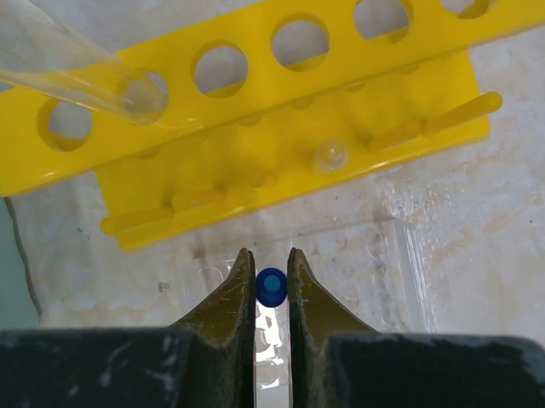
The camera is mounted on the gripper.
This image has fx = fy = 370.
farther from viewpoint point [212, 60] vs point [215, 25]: Point [212, 60].
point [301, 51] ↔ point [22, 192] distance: 17 centimetres.
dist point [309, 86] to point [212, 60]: 12 centimetres.
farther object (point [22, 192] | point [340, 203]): Point [340, 203].
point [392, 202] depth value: 22 centimetres.
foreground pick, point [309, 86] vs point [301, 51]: Point [309, 86].
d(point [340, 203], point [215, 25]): 13 centimetres.
